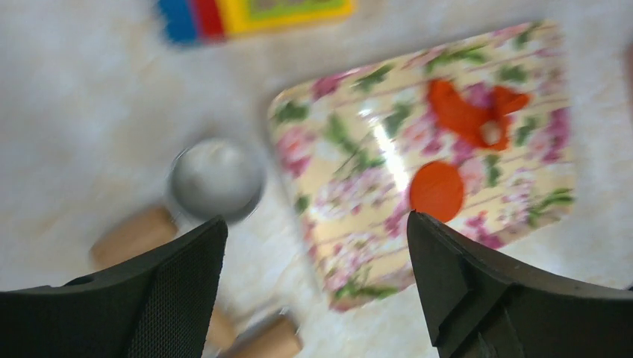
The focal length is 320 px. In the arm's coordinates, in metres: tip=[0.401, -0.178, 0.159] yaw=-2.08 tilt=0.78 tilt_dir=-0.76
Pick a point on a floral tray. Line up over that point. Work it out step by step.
Floral tray: pixel (357, 132)
Spot straight below the gripper: (283, 182)
Gap right in the picture ~ 0.066 m
Gap up in the picture ~ 0.044 m
Picture right, in the arm's axes = (cos(yaw), sin(yaw)) = (cos(-2.08), sin(-2.08)) = (-0.487, -0.873)
Picture up, in the arm's axes = (-sin(yaw), cos(yaw)) = (0.873, -0.487)
Move = gap right * picture right + gap up * picture up = 0.066 * (-0.487, -0.873) + 0.044 * (0.873, -0.487) = (0.006, -0.079) m
Goal = tip + move = (0.401, -0.178) + (0.006, -0.079) = (0.407, -0.257) m
Distance to move = sqrt(0.006**2 + (-0.079)**2) = 0.079 m
Already lined up (within 0.02 m)? 0.079 >= 0.02, so no
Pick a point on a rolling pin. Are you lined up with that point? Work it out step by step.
Rolling pin: pixel (148, 230)
Spot straight below the gripper: (283, 182)
Gap right in the picture ~ -0.104 m
Gap up in the picture ~ -0.029 m
Picture right, in the arm's axes = (cos(yaw), sin(yaw)) = (cos(-2.08), sin(-2.08)) = (-0.487, -0.873)
Picture up, in the arm's axes = (-sin(yaw), cos(yaw)) = (0.873, -0.487)
Move = gap right * picture right + gap up * picture up = -0.104 * (-0.487, -0.873) + (-0.029) * (0.873, -0.487) = (0.025, 0.105) m
Goal = tip + move = (0.401, -0.178) + (0.025, 0.105) = (0.426, -0.073) m
Distance to move = sqrt(0.025**2 + 0.105**2) = 0.108 m
Lined up (within 0.02 m)? 0.108 >= 0.02, so no
